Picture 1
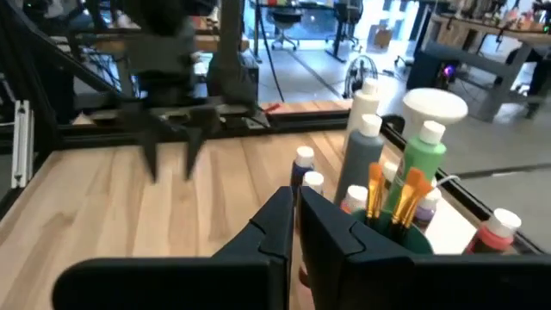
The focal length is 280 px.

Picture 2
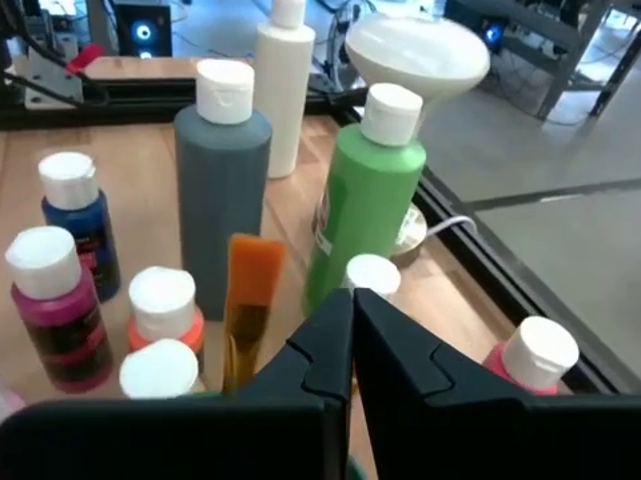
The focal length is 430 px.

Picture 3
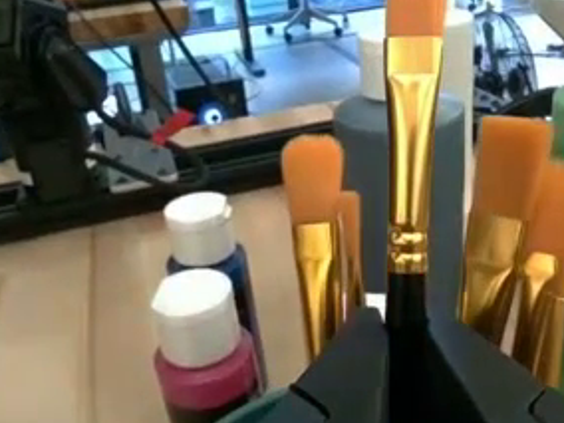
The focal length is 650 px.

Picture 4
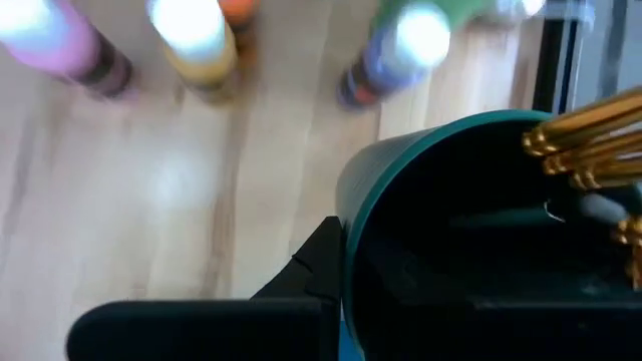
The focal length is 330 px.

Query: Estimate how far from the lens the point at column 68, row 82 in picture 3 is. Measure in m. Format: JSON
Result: {"estimate_m": 0.45}
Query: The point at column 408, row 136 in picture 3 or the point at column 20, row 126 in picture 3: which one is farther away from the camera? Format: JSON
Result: {"estimate": "point at column 20, row 126 in picture 3"}
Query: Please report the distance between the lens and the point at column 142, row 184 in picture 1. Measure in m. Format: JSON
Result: {"estimate_m": 0.48}
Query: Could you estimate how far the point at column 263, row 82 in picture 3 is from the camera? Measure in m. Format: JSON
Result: {"estimate_m": 3.72}
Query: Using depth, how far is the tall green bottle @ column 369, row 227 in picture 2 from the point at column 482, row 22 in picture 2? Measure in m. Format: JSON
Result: {"estimate_m": 3.17}
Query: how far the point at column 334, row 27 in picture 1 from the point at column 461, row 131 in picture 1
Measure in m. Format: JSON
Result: {"estimate_m": 2.80}
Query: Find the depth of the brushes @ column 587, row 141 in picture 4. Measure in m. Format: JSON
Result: {"estimate_m": 0.08}
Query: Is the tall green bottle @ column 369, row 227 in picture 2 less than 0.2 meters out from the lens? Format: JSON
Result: {"estimate": false}
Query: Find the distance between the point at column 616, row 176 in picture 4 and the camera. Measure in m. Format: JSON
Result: {"estimate_m": 0.08}
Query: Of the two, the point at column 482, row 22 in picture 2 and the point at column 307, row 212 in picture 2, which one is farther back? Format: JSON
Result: {"estimate": "point at column 482, row 22 in picture 2"}
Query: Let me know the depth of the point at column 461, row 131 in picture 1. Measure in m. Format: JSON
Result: {"estimate_m": 2.61}
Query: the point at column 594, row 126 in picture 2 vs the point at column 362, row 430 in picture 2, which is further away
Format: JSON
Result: {"estimate": "point at column 594, row 126 in picture 2"}
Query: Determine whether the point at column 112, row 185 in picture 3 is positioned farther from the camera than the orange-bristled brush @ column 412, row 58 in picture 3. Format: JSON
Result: {"estimate": true}
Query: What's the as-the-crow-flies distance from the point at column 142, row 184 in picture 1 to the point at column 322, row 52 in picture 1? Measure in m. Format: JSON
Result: {"estimate_m": 4.50}
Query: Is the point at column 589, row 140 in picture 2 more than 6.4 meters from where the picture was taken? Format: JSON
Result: {"estimate": false}
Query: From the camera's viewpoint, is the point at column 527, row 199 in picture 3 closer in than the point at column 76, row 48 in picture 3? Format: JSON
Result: {"estimate": true}
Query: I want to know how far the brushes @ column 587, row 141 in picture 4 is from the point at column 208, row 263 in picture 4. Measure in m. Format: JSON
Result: {"estimate_m": 0.21}
